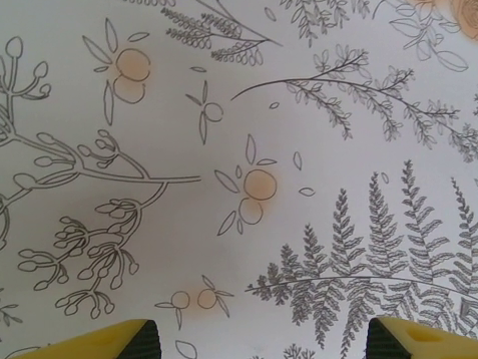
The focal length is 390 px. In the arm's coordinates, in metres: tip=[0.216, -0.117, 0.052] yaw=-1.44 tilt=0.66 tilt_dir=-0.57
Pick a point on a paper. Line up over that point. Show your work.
Paper: at (260, 151)
Going straight down, the gripper lands at: (207, 298)
Error right in the image: about 0.021 m
Error up in the image: about 0.050 m
Image right, in the arm's axes = (cos(yaw), sin(yaw)) = (cos(-1.44), sin(-1.44)) = (0.130, -0.991)
Image up, in the arm's axes = (-sin(yaw), cos(yaw)) = (0.991, 0.130)
Move = error right * image right + error up * image up = 0.021 * (0.130, -0.991) + 0.050 * (0.991, 0.130) = (0.052, -0.014) m
Target = tip + move = (0.216, -0.117) + (0.052, -0.014) = (0.268, -0.131) m
Length of the move = sqrt(0.052^2 + (-0.014)^2) = 0.054 m
Lined up to begin with (within 0.02 m)? 0.054 >= 0.02, so no
